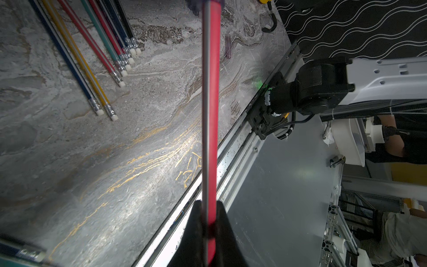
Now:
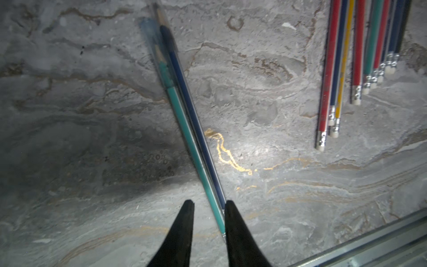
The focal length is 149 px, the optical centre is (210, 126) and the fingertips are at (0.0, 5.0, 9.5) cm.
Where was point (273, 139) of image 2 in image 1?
[49, 154]
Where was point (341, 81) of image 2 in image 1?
[88, 76]
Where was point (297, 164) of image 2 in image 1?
[99, 157]
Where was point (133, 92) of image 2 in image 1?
out of view
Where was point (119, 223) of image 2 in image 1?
out of view
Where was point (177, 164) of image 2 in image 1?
out of view
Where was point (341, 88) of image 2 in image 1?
[93, 81]
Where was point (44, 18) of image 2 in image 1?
out of view
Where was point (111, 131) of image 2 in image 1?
out of view
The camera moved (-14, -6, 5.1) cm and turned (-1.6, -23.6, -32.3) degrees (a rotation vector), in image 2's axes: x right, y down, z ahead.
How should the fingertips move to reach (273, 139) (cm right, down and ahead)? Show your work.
In image 1: (49, 154)
Lens distortion: small
Without the rotation = (49, 154) rotated by (1.6, 23.6, 32.3) degrees = (150, 90)
Parallax in x = 150 - 273 = -123 px
Pixels from centre = 150 - 210 = -60 px
Depth = (focal length * move right - pixels from centre * move ahead) / parallax = (149 * (-14) - (-60) * 5.1) / (-123) = (-2086 - (-306)) / (-123) = -1780 / (-123) = 14.5 cm
Right of the camera = (x - centre x) * depth / focal length = (273 - 210) * 14.5 / 149 = 6.1 cm
Down from the camera = (y - centre y) * depth / focal length = (139 - 126) * 14.5 / 149 = 1.3 cm
From the fingertips = (right, down, depth) - fingertips = (6.1, 1.3, 14.5) - (0.0, 5.0, 9.5) = (6.1, -3.7, 5.0) cm
Between the fingers? no
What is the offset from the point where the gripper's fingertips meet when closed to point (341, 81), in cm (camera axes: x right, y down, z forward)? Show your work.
In image 1: (88, 76)
Lens distortion: small
Without the rotation = (88, 76) rotated by (1.6, 23.6, 32.3) degrees = (201, 46)
Parallax in x = 201 - 341 = -140 px
Pixels from centre = 201 - 210 = -9 px
Depth = (focal length * move right - pixels from centre * move ahead) / parallax = (149 * (-14) - (-9) * 5.1) / (-140) = (-2086 - (-45.9)) / (-140) = -2040.1 / (-140) = 14.6 cm
Right of the camera ~ 13.0 cm
Down from the camera ~ -4.1 cm
From the fingertips = (right, down, depth) - fingertips = (13.0, -4.1, 14.6) - (0.0, 5.0, 9.5) = (13.0, -9.1, 5.1) cm
Between the fingers? no
